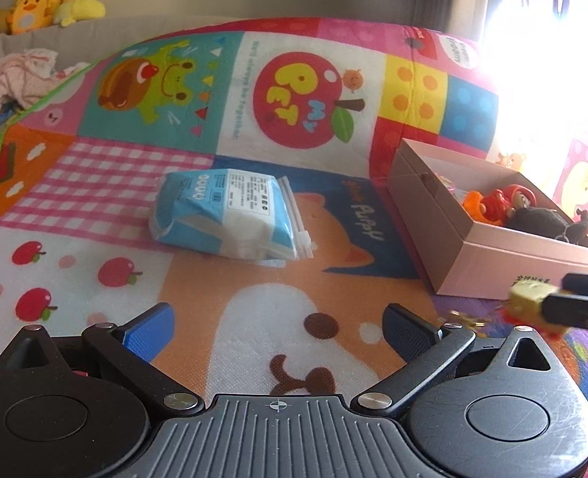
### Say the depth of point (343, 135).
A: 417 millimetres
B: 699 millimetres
A: 417 millimetres

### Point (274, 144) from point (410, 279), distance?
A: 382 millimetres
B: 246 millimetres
B: 246 millimetres

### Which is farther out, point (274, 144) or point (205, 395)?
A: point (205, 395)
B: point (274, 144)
B: point (274, 144)

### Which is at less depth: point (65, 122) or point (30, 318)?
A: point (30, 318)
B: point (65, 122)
A: point (30, 318)

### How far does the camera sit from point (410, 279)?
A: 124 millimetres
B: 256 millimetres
B: 256 millimetres

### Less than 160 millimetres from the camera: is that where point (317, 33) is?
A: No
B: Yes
A: No

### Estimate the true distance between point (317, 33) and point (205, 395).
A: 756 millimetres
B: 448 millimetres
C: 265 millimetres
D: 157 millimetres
B: 448 millimetres

